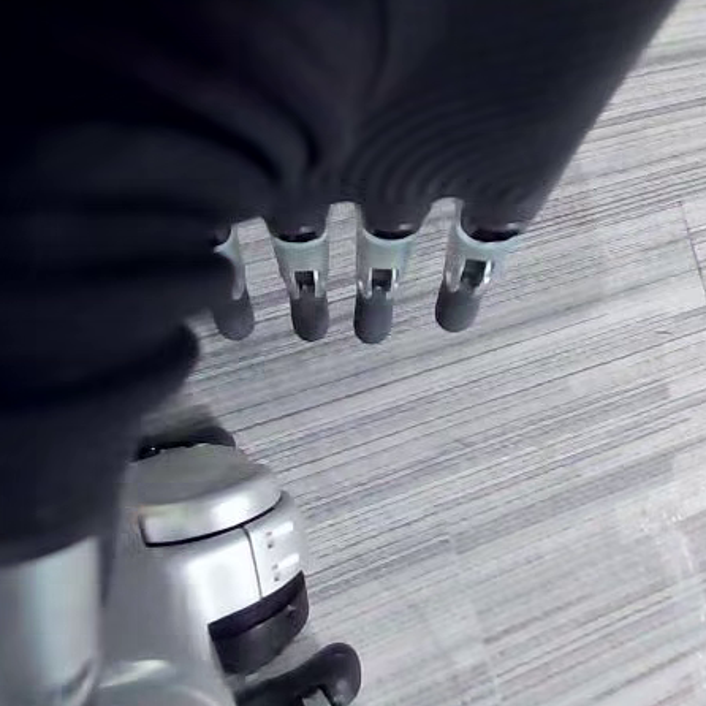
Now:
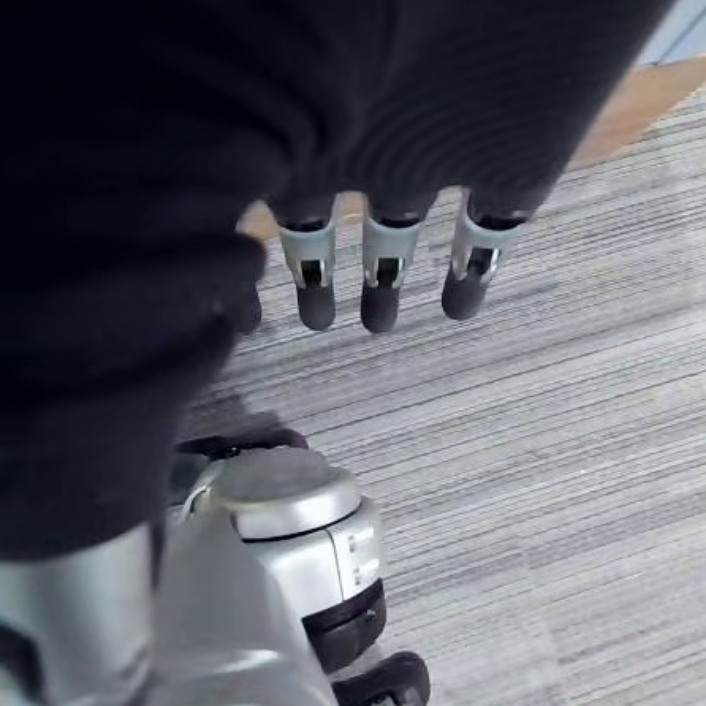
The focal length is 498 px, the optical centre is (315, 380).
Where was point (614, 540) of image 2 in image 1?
[534, 522]
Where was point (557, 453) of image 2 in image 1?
[482, 441]
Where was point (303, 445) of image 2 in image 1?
[227, 442]
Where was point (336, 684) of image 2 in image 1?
[264, 682]
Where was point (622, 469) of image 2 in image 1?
[541, 454]
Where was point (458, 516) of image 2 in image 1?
[388, 507]
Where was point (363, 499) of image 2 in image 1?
[282, 494]
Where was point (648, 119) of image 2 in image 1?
hidden
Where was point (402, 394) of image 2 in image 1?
[333, 387]
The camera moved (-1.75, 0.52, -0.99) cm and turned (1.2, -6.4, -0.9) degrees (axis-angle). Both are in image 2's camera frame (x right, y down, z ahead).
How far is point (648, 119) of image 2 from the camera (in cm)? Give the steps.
Same point in image 1: hidden, so can't triangulate
Depth by eye ≈ 56.3 cm
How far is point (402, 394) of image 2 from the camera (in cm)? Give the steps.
Same point in image 1: (333, 387)
Lens distortion: small
Without the rotation = (333, 387) rotated by (-1.2, 6.4, 0.9) degrees = (389, 398)
Parallax in x = 389 - 402 = -13 px
Pixels from centre = 389 - 315 = 74 px
Depth = (focal length × move right - pixels from centre × move ahead) / parallax = (498 × (-1.75) - 74 × (-0.99)) / (-13) = (-871.5 - (-73.26)) / (-13) = -798.24 / (-13) = 61.4 cm
